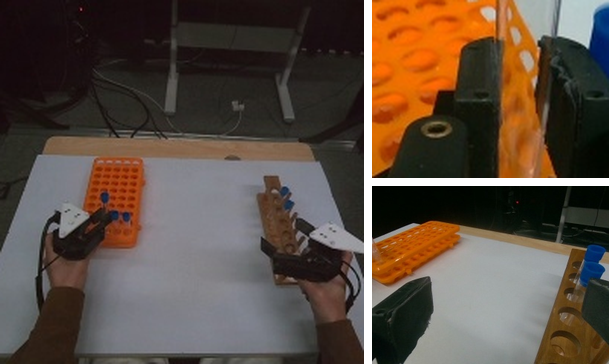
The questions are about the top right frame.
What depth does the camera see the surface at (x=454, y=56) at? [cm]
18.2cm
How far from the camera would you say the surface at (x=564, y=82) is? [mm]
76mm
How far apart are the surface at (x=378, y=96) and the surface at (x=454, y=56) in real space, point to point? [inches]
1.6in
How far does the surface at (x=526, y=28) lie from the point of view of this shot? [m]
0.069m
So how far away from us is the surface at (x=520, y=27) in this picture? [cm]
6.9cm
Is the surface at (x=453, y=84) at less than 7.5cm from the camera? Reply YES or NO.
NO
